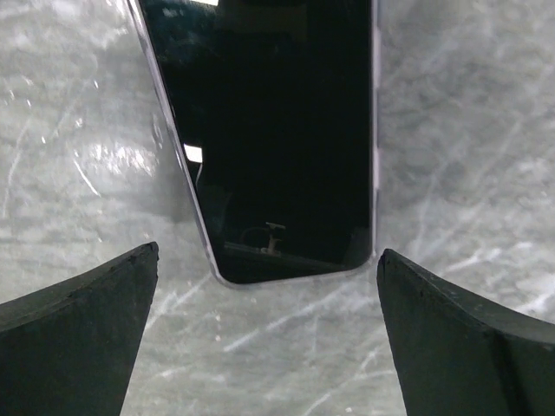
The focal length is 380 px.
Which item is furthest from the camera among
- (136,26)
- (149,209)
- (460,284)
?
(460,284)

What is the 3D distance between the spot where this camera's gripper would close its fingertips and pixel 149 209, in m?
0.055

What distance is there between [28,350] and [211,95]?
9.2cm

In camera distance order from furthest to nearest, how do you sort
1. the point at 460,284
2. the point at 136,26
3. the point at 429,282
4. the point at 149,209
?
1. the point at 460,284
2. the point at 149,209
3. the point at 136,26
4. the point at 429,282

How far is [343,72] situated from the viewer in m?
0.130

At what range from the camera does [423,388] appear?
10.0cm

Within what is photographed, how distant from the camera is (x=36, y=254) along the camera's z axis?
17.2 cm

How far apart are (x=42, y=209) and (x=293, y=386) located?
0.172 meters

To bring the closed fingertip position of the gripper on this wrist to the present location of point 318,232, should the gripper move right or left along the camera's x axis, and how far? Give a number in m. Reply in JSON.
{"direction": "right", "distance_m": 0.022}

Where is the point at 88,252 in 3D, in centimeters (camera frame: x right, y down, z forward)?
(-8.7, 2.1, 17.2)

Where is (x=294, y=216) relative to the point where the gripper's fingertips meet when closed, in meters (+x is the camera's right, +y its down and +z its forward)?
(0.011, -0.015, 0.009)

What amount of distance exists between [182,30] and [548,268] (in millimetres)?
203

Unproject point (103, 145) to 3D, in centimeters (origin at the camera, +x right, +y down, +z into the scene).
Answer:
(-6.7, -2.4, 14.5)

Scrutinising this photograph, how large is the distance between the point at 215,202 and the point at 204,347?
0.099 m

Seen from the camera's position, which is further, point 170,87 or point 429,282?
point 170,87

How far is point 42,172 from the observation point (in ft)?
0.494

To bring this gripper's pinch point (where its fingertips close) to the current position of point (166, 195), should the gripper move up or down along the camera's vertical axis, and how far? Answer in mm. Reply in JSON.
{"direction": "up", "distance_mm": 24}

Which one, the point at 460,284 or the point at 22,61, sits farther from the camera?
the point at 460,284

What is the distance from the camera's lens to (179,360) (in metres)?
0.214

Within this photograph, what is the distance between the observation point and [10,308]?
8.5 centimetres

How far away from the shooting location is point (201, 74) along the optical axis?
0.127 m

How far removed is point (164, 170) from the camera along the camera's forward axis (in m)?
0.152

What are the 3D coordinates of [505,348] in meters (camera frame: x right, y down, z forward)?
(0.039, 0.024, 0.063)

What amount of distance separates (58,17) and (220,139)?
65mm

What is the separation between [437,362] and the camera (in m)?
0.091

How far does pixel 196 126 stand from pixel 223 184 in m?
0.025
